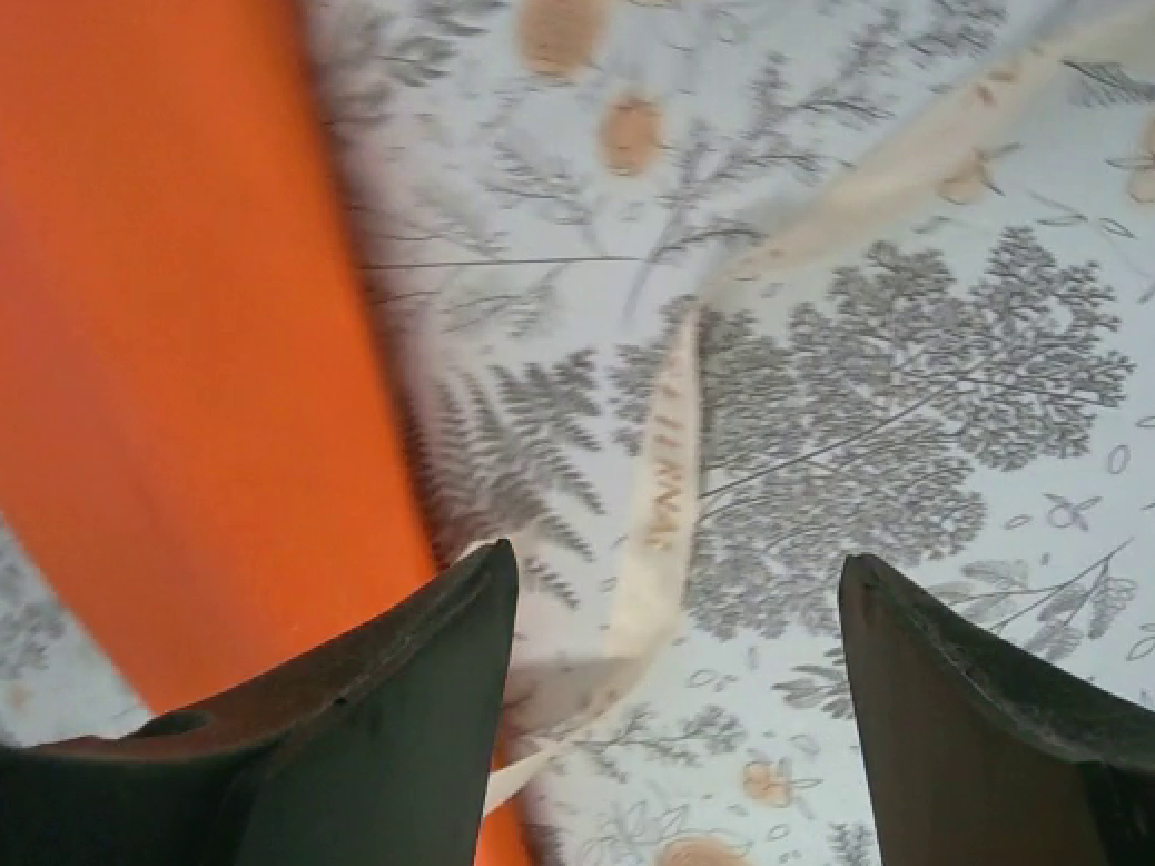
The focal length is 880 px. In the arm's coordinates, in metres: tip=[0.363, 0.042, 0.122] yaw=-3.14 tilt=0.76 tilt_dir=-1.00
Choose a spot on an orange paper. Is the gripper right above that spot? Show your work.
Orange paper: at (183, 439)
Where the gripper would land: (860, 441)
Gap right in the picture ~ -0.218 m
Gap up in the picture ~ -0.014 m
Picture right, in the arm's axes = (cos(yaw), sin(yaw)) = (cos(-3.14), sin(-3.14)) = (-1.000, -0.002)
Picture up, in the arm's axes = (-sin(yaw), cos(yaw)) = (0.002, -1.000)
Move = gap right * picture right + gap up * picture up = -0.218 * (-1.000, -0.002) + (-0.014) * (0.002, -1.000) = (0.218, 0.014) m
Target = tip + move = (0.363, 0.042) + (0.218, 0.014) = (0.581, 0.056) m
Length of the move = sqrt(0.218**2 + 0.014**2) = 0.218 m
Lined up (within 0.02 m)? 0.218 >= 0.02, so no
